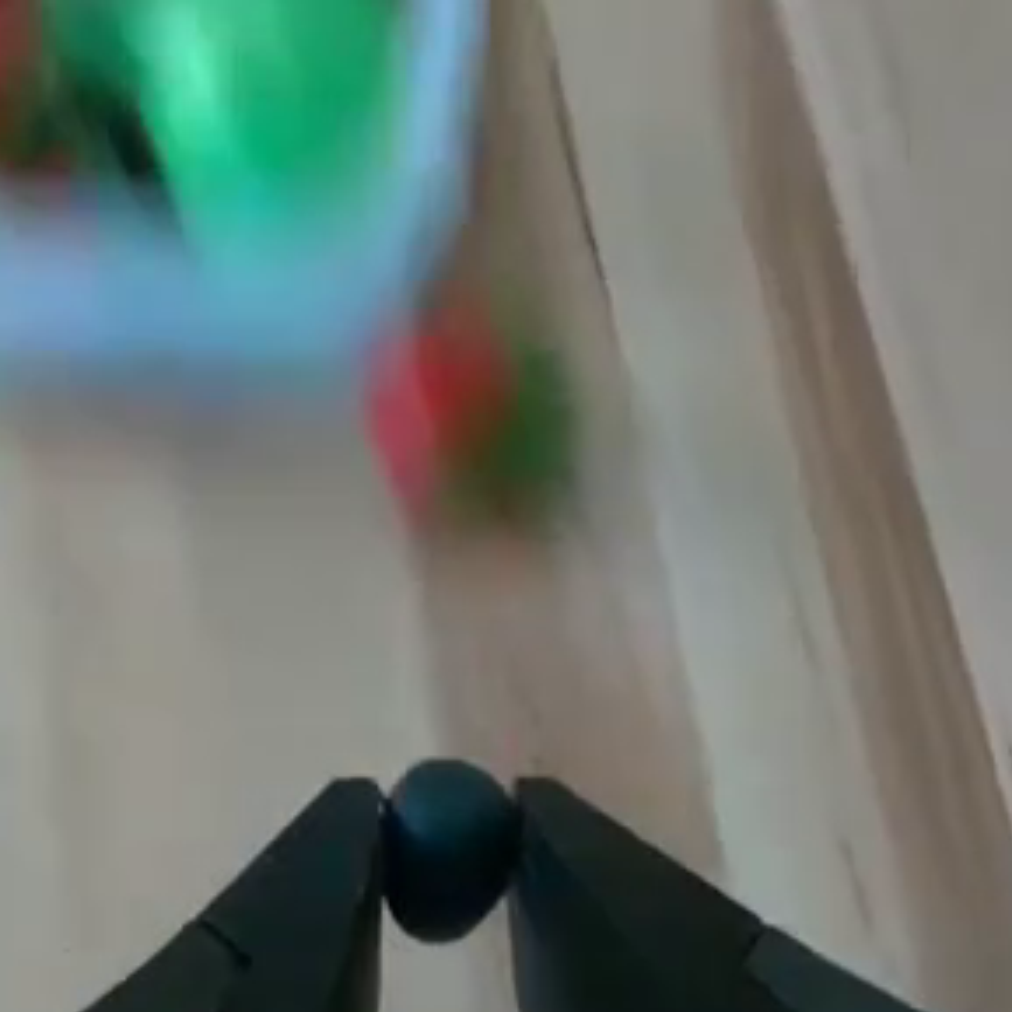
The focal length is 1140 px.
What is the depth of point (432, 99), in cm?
21.4
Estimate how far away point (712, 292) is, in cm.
20.8
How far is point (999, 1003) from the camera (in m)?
0.170
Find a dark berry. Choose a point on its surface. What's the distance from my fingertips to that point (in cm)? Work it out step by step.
Where the fingertips would meet: pixel (464, 840), depth ≈ 11.0 cm
Dark berry: pixel (449, 845), depth ≈ 9.4 cm
Ahead = object depth - fingertip depth = 9.4 - 11.0 = -1.6 cm
Right of the fingertips ≈ -0.3 cm
Down from the fingertips ≈ -0.2 cm
Straight-line distance = sqrt(ahead^2 + right^2 + down^2) = sqrt((-1.6)^2 + (-0.3)^2 + (-0.2)^2) = 1.6 cm
